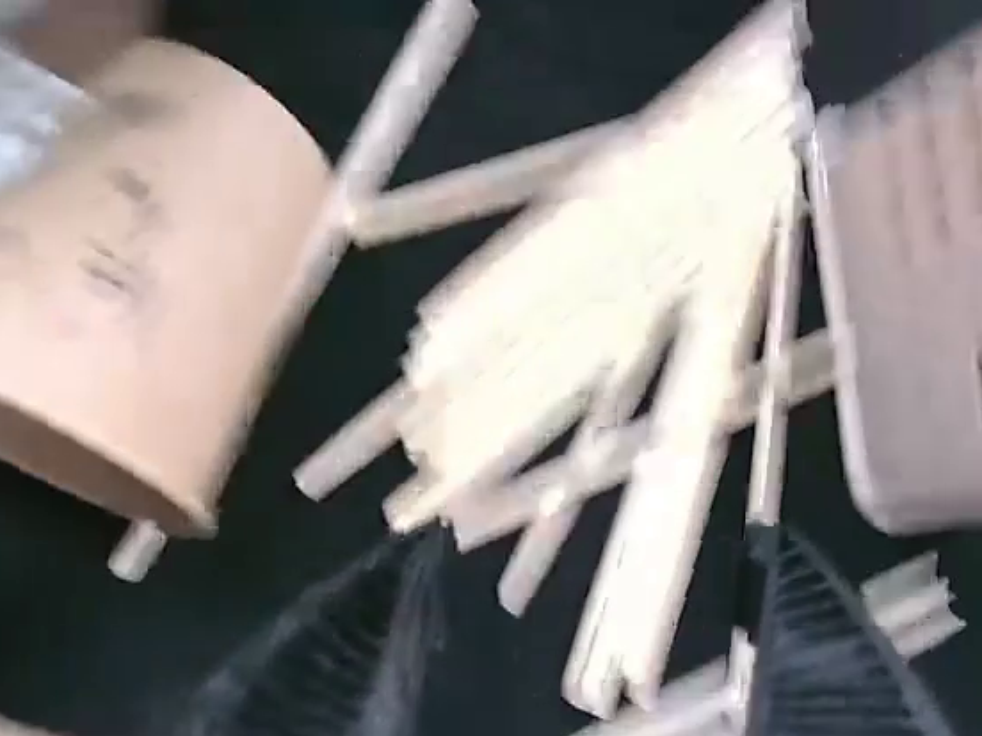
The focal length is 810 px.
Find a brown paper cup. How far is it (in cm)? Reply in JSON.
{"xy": [127, 294], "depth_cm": 15.1}
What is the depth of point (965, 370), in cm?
26.0
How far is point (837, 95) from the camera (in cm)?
30.6
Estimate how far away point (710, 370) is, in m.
0.272
